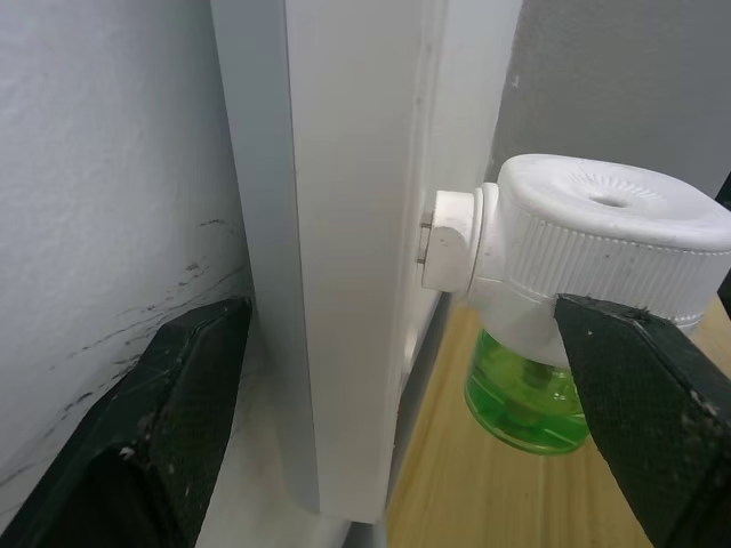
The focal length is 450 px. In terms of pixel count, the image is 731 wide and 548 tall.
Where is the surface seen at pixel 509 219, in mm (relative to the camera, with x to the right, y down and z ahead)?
(34, -12, 104)

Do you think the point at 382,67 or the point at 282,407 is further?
the point at 282,407

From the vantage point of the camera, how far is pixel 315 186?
7.5cm

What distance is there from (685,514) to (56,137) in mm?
101

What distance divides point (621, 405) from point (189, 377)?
0.070 m

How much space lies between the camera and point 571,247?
0.096m

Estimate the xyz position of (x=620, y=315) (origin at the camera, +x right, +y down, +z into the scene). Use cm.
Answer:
(4.5, 0.7, 7.9)

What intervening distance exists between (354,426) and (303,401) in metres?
0.014

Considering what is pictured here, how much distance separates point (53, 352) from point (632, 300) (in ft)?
0.362

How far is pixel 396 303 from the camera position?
88 millimetres

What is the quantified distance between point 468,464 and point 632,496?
0.214m

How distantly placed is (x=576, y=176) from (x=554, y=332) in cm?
4.2

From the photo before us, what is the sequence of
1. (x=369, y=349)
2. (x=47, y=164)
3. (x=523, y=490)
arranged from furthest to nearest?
(x=523, y=490) > (x=369, y=349) > (x=47, y=164)

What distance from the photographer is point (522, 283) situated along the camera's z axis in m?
0.105

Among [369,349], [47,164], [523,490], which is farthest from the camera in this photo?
[523,490]

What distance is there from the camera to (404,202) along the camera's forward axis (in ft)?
0.244

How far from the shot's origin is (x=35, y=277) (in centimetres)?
6.3

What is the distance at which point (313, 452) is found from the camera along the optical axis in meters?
0.117

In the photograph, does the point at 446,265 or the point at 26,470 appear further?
the point at 446,265

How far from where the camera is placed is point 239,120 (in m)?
0.073

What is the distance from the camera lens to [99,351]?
0.075m

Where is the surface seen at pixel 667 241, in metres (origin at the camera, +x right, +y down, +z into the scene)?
(0.063, -0.007, 0.092)
